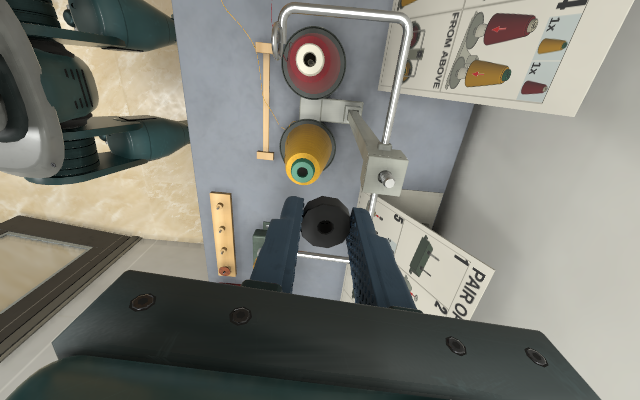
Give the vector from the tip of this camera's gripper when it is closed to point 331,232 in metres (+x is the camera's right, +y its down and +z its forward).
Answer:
(0.003, 0.009, -0.009)

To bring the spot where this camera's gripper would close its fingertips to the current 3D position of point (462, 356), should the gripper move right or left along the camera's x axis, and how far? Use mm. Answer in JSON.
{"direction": "right", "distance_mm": 29}

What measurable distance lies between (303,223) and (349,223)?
0.085ft

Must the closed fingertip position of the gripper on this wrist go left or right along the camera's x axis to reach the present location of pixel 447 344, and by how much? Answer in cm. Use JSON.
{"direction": "right", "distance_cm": 2.7}

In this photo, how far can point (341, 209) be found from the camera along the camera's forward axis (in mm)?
137

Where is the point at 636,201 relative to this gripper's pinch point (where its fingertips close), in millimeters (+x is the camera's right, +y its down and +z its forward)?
(304, -9, 91)

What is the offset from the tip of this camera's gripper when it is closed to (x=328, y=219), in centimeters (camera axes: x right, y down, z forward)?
(0.1, 0.1, -1.3)

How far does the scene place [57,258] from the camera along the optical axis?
1382mm

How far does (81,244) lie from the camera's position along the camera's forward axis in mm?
1489

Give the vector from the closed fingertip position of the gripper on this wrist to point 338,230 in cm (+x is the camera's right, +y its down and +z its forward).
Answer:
(0.7, 0.7, -0.9)

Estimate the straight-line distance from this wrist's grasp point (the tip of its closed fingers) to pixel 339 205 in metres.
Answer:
0.017

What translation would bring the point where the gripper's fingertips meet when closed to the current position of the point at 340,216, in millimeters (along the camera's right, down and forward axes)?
(8, -1, -13)

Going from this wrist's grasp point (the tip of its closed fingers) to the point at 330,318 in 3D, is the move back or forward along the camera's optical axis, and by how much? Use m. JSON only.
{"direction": "back", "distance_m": 0.093}

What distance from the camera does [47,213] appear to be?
158.7 cm

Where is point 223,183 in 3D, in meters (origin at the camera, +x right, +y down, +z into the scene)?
(-0.223, -0.038, 0.580)

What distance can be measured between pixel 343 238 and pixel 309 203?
28 millimetres

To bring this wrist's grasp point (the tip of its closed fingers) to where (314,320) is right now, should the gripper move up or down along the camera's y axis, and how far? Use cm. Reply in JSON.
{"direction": "down", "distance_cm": 1.8}

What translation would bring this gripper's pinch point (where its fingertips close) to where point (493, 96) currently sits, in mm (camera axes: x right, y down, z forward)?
(212, -139, 160)

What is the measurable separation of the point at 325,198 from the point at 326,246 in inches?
1.13

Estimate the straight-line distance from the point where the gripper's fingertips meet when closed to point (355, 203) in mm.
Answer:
451
